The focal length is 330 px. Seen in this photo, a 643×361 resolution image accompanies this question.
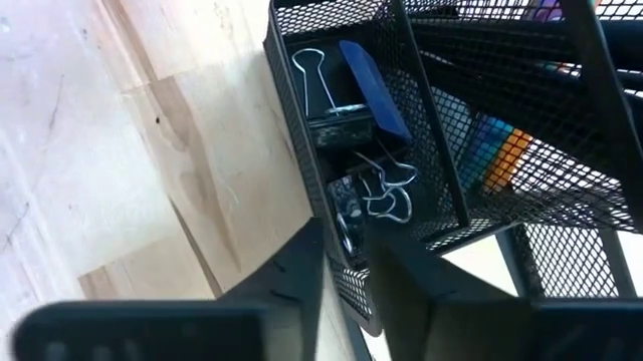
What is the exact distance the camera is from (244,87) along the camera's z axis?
151mm

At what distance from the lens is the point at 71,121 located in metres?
0.133

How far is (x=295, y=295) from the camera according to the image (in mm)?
58

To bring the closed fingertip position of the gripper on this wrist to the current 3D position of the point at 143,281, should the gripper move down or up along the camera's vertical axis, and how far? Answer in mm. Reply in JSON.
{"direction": "down", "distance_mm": 24}

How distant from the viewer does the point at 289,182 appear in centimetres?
15.3

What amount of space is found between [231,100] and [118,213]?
6.8 centimetres

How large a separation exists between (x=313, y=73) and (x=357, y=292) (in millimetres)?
100

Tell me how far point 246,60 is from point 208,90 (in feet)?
0.075

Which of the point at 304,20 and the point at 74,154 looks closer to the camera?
the point at 74,154

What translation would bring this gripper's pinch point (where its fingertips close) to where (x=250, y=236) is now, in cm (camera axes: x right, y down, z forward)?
(-4.2, 0.7, 3.8)

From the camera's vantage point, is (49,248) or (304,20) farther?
(304,20)

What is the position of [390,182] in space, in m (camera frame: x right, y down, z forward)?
(0.032, 0.001, 0.149)

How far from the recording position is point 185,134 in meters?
0.144

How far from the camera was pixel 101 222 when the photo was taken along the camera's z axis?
134 mm

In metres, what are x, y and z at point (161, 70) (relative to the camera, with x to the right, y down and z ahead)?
(-0.070, -0.049, 0.143)

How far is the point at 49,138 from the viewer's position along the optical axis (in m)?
0.131

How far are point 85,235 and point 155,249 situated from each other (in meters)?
0.027

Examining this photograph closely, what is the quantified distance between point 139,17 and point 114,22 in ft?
0.034

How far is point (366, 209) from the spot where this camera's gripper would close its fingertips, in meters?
0.041

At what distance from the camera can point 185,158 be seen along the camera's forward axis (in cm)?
14.3

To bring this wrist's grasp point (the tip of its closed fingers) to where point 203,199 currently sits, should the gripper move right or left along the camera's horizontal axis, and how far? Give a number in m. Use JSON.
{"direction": "left", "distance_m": 0.062}

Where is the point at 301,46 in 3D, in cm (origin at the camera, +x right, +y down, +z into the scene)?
(-0.9, -6.4, 15.5)

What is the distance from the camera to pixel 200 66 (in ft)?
0.483

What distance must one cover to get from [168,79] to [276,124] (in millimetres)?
51
